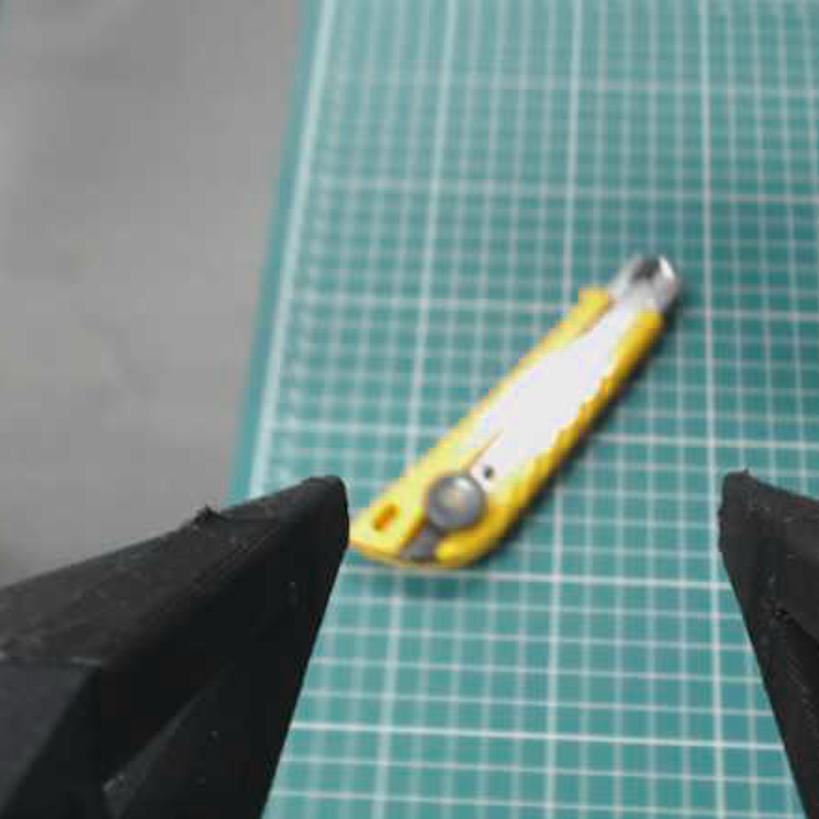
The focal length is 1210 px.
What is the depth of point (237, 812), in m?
0.117
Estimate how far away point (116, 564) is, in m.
0.104
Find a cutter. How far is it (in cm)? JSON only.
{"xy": [528, 411], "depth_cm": 38.1}
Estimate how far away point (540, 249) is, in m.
0.416
